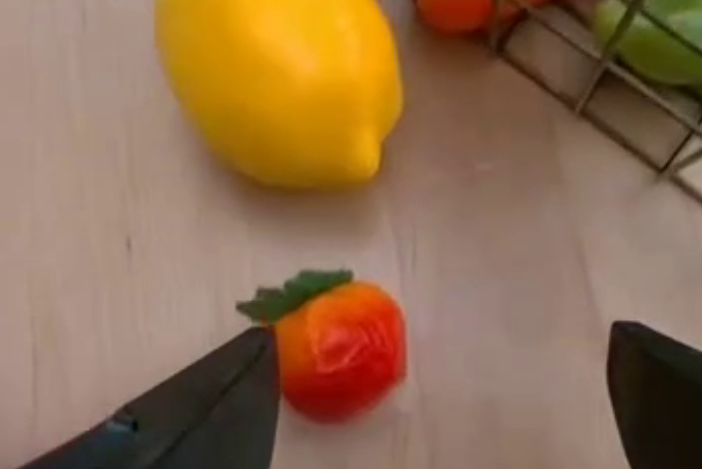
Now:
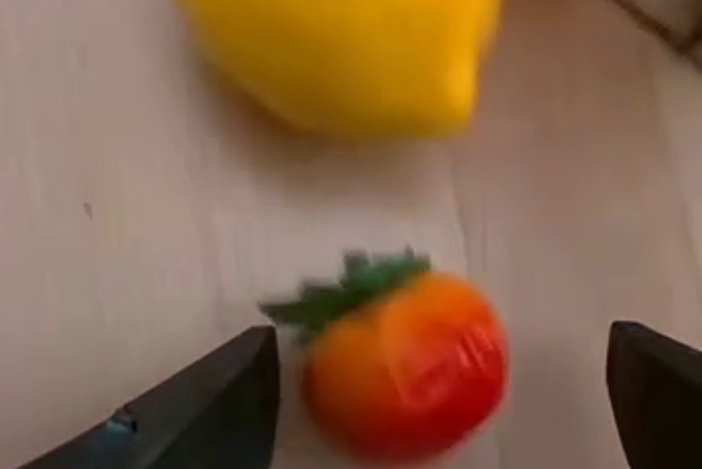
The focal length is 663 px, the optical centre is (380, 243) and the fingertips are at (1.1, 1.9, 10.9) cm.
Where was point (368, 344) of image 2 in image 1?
[299, 331]
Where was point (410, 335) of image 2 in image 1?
[324, 323]
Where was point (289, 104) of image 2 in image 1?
[254, 168]
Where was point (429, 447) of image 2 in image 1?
[344, 410]
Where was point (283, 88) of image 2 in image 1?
[247, 157]
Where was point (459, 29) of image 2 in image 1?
[361, 112]
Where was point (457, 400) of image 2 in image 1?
[362, 372]
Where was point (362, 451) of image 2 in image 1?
[296, 408]
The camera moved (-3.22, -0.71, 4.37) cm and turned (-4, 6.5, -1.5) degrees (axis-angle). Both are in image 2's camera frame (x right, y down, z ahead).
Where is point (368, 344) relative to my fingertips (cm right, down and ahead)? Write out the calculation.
Match in image 1: (299, 331)
Lens distortion: small
Corrected for the turn = (299, 331) rotated by (4, -6.5, 1.5) degrees = (220, 282)
Shift in x = 220 - 368 = -148 px
Pixels from centre = 220 - 380 = -160 px
Depth = (focal length × move right - pixels from centre × move ahead) / shift = (663 × (-3.22) - (-160) × 4.37) / (-148) = (-2134.86 - (-699.2)) / (-148) = -1435.66 / (-148) = 9.7 cm
Right of the camera = (x - centre x) × depth / focal length = (368 - 380) × 9.7 / 663 = -0.2 cm
Down from the camera = (y - centre y) × depth / focal length = (344 - 243) × 9.7 / 663 = 1.5 cm
Offset = (right, down, depth) - fingertips = (-0.2, 1.5, 9.7) - (1.1, 1.9, 10.9) = (-1.3, -0.4, -1.2) cm
Between the fingers? yes
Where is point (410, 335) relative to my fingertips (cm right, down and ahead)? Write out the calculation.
Match in image 1: (324, 323)
Lens distortion: small
Corrected for the turn = (324, 323) rotated by (4, -6.5, 1.5) degrees = (246, 275)
Shift in x = 246 - 410 = -164 px
Pixels from centre = 246 - 380 = -134 px
Depth = (focal length × move right - pixels from centre × move ahead) / shift = (663 × (-3.22) - (-134) × 4.37) / (-164) = (-2134.86 - (-585.58)) / (-164) = -1549.28 / (-164) = 9.4 cm
Right of the camera = (x - centre x) × depth / focal length = (410 - 380) × 9.4 / 663 = 0.4 cm
Down from the camera = (y - centre y) × depth / focal length = (335 - 243) × 9.4 / 663 = 1.3 cm
Offset = (right, down, depth) - fingertips = (0.4, 1.3, 9.4) - (1.1, 1.9, 10.9) = (-0.7, -0.6, -1.5) cm
Between the fingers? maybe
